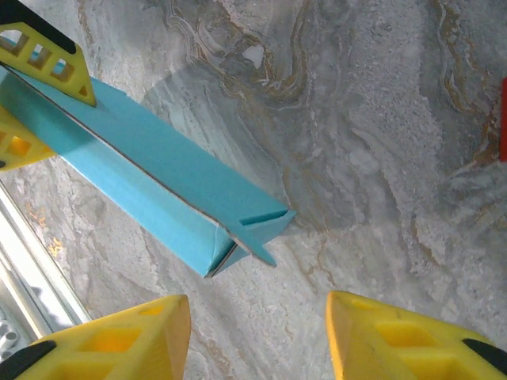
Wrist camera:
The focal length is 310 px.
Along the line the hand is pointing, how far ahead of the fingertips does the blue paper box located at (211, 217) lie? No need to be exact.
~3 cm
Looking at this wrist-camera photo, should the end effector go up or down to be pointed right at the blue paper box located at (211, 217)?
up
left or right for the blue paper box located at (211, 217)
left
